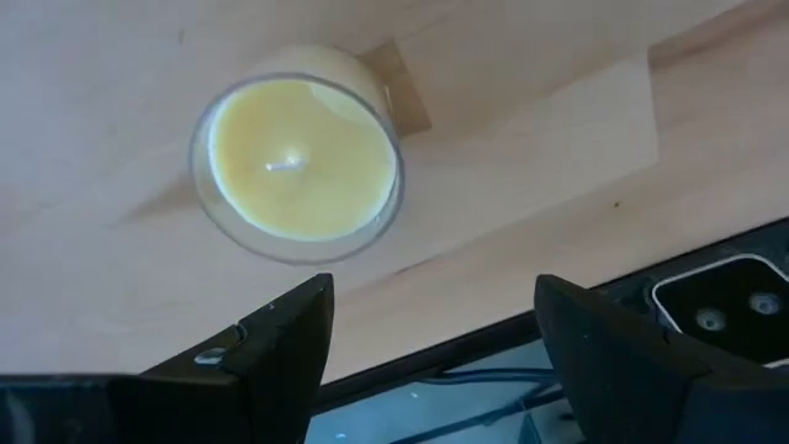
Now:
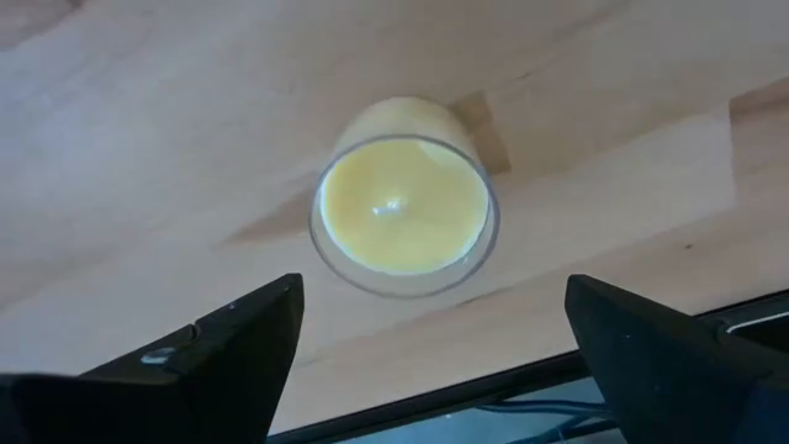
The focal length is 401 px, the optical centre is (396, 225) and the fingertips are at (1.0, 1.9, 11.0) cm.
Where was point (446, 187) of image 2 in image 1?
[349, 141]
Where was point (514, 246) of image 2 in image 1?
[439, 210]
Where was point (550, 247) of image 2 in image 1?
[475, 210]
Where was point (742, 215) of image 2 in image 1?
[668, 170]
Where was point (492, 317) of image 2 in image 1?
[427, 286]
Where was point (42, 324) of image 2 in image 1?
out of view
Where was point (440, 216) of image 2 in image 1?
[346, 173]
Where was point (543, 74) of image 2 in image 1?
[455, 20]
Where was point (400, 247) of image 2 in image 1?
[305, 209]
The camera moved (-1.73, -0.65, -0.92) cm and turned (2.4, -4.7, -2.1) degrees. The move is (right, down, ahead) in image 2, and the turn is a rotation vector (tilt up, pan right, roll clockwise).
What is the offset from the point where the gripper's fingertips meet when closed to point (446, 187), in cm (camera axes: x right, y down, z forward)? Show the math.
Match in image 1: (349, 141)
Lens distortion: small
With the camera's turn undone = (349, 141) rotated by (-2.4, 4.7, 2.1) degrees = (385, 158)
Parallax in x = 385 - 446 = -61 px
Pixels from centre = 385 - 396 = -11 px
Depth = (focal length · move right - pixels from centre · move ahead) / parallax = (401 · (-1.73) - (-11) · (-0.92)) / (-61) = (-693.73 - 10.12) / (-61) = -703.85 / (-61) = 11.5 cm
Right of the camera = (x - centre x) · depth / focal length = (446 - 396) · 11.5 / 401 = 1.4 cm
Down from the camera = (y - centre y) · depth / focal length = (187 - 225) · 11.5 / 401 = -1.1 cm
From the fingertips = (right, down, depth) - fingertips = (1.4, -1.1, 11.5) - (1.0, 1.9, 11.0) = (0.4, -3.0, 0.5) cm
Between the fingers? no
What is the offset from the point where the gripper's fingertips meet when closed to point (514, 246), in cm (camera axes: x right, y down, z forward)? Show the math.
Match in image 1: (439, 210)
Lens distortion: small
With the camera's turn undone = (439, 210) rotated by (-2.4, 4.7, 2.1) degrees = (473, 229)
Parallax in x = 473 - 514 = -41 px
Pixels from centre = 473 - 396 = 77 px
Depth = (focal length · move right - pixels from centre · move ahead) / parallax = (401 · (-1.73) - 77 · (-0.92)) / (-41) = (-693.73 - (-70.84)) / (-41) = -622.89 / (-41) = 15.2 cm
Right of the camera = (x - centre x) · depth / focal length = (514 - 396) · 15.2 / 401 = 4.5 cm
Down from the camera = (y - centre y) · depth / focal length = (246 - 225) · 15.2 / 401 = 0.8 cm
From the fingertips = (right, down, depth) - fingertips = (4.5, 0.8, 15.2) - (1.0, 1.9, 11.0) = (3.5, -1.1, 4.2) cm
Between the fingers? no
